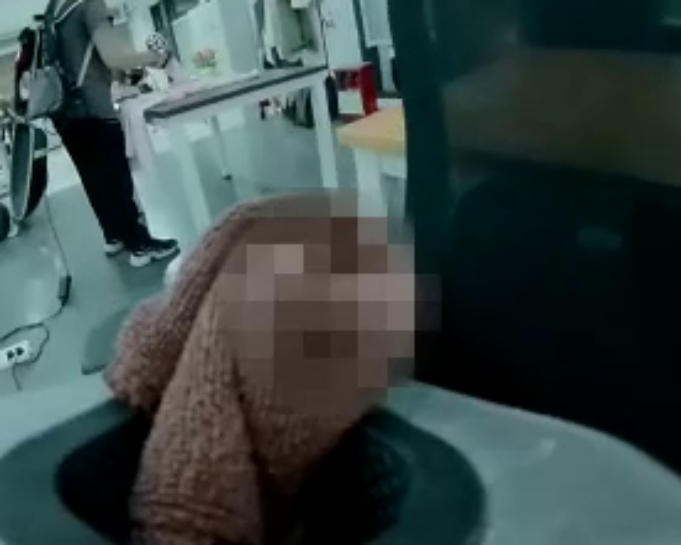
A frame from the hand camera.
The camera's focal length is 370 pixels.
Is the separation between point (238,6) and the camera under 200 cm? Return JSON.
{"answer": false}

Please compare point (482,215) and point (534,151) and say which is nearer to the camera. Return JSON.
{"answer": "point (534,151)"}

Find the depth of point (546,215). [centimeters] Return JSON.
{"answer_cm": 35.4}

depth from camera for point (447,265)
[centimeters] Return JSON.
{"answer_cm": 44.4}

